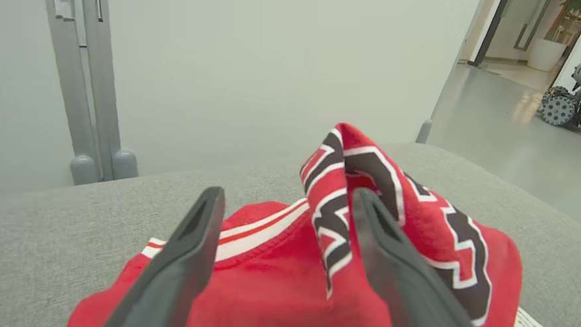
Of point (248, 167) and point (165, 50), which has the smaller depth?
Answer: point (248, 167)
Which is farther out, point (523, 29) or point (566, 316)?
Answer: point (523, 29)
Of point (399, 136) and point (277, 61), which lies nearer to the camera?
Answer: point (277, 61)
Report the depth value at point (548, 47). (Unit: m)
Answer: 3.858
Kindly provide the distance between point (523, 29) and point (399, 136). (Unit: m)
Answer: 4.059
